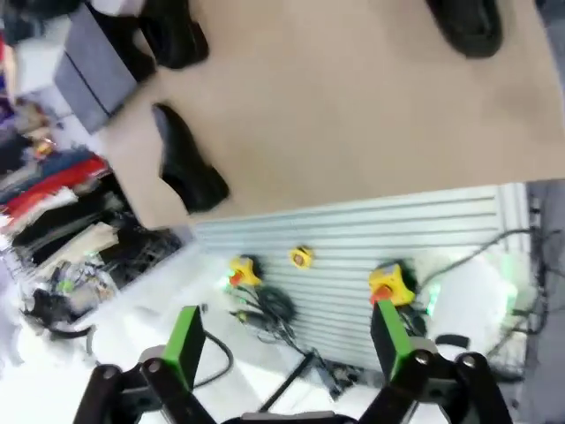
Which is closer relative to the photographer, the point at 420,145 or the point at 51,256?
the point at 420,145

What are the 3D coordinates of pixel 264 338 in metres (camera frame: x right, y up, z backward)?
(-0.067, -0.462, -1.169)

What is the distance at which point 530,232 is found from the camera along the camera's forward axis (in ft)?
1.473

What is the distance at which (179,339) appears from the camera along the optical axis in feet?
0.368

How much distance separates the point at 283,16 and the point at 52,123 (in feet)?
19.946

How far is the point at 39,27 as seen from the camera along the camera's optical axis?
1.925 metres

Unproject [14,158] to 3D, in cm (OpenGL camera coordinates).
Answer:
(-167.2, 36.9, -148.6)

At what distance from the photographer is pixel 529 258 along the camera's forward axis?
457 millimetres

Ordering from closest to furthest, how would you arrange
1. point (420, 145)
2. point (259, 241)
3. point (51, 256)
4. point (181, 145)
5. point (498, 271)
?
point (420, 145)
point (498, 271)
point (181, 145)
point (259, 241)
point (51, 256)

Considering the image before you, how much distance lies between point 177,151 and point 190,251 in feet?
5.886

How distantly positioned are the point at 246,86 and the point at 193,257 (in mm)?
1940

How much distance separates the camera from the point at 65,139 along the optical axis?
4.448m

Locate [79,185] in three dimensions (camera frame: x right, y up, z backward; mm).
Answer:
(-1226, 197, -1680)

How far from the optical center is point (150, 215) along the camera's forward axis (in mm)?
1006

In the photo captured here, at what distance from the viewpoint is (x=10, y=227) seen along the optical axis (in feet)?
4.362

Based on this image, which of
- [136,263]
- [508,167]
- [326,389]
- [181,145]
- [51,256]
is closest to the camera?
[508,167]

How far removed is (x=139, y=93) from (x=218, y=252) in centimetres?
61.5

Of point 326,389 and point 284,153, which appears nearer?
point 284,153

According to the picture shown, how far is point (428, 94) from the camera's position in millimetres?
350

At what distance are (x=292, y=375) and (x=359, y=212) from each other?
17.19 inches

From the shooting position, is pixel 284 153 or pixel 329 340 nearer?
pixel 284 153

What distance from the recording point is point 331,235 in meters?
0.759

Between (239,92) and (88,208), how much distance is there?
1558 mm
